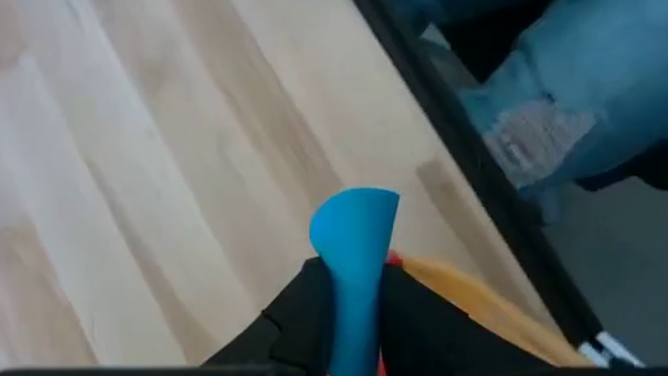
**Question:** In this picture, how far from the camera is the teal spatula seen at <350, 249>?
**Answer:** Somewhere near 10.1 centimeters.

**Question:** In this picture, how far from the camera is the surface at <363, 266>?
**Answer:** Somewhere near 10.0 centimeters.

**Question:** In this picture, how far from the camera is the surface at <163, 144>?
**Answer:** Somewhere near 24.7 centimeters.

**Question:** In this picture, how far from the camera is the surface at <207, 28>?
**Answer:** Somewhere near 26.1 centimeters.

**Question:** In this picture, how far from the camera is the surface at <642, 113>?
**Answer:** Somewhere near 44.2 centimeters.

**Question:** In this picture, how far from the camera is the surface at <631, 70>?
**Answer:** Somewhere near 43.0 centimeters.

